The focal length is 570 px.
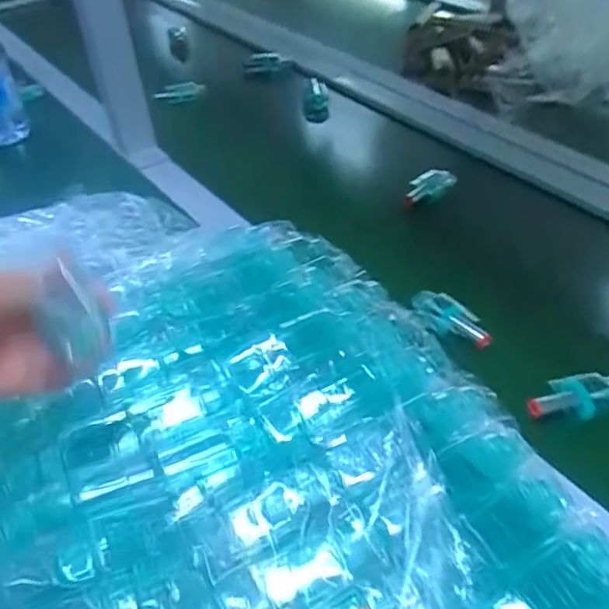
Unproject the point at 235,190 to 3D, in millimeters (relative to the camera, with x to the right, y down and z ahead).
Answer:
(-154, -255, 1284)

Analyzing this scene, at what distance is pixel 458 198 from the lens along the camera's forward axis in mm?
1071

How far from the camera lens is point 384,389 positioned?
392 mm

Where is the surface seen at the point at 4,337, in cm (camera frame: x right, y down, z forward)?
(-16.6, 1.8, 31.6)

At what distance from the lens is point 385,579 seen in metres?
0.316

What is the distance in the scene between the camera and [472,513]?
34.6 cm

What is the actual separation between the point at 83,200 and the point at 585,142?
677mm

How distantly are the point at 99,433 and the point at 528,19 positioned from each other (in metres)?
0.802

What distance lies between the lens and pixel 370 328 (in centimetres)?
44.7

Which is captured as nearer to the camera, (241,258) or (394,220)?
(241,258)

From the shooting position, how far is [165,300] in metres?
0.447

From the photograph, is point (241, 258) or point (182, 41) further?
point (182, 41)

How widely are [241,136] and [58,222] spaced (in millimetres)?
756

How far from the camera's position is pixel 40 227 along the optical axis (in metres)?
0.434

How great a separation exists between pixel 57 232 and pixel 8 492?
0.191 m

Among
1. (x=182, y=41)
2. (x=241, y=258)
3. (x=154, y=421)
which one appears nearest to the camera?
(x=154, y=421)

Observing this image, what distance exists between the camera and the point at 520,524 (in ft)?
1.131

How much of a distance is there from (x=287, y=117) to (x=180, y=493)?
89.8 centimetres

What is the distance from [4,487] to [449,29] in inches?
36.80

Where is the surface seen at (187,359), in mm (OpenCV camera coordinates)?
(-86, 40, 419)

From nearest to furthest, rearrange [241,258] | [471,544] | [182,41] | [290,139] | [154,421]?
[471,544] < [154,421] < [241,258] < [182,41] < [290,139]

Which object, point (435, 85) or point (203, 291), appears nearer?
point (203, 291)

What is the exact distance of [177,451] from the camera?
354mm
